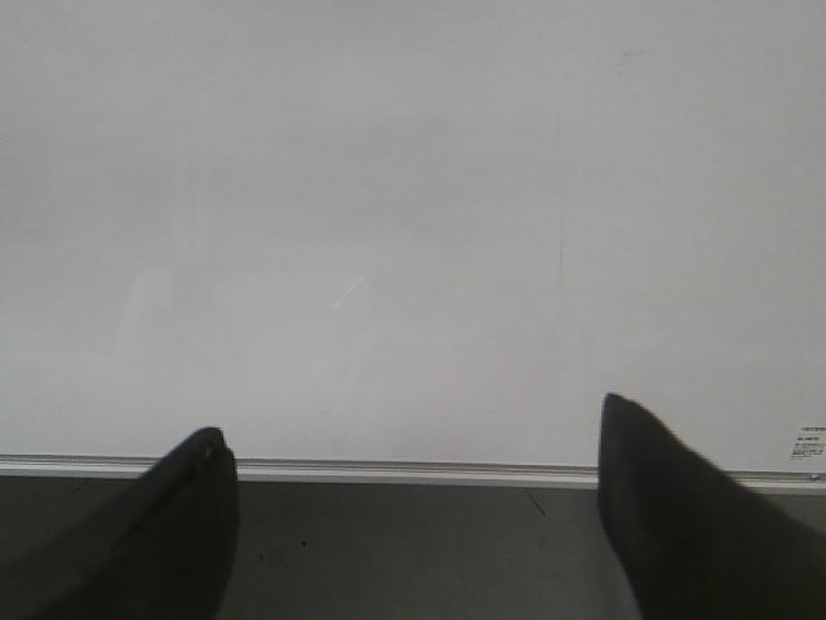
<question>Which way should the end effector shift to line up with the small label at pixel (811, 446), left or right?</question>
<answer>right</answer>
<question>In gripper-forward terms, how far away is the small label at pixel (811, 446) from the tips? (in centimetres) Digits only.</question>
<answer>23.3</answer>
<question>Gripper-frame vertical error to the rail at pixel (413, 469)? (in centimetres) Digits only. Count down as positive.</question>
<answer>17.2</answer>
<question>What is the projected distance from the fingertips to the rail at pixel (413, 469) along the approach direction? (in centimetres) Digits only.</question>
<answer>23.9</answer>
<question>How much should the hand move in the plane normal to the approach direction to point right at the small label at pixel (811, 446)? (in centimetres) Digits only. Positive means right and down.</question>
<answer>[23.7, 14.9]</answer>
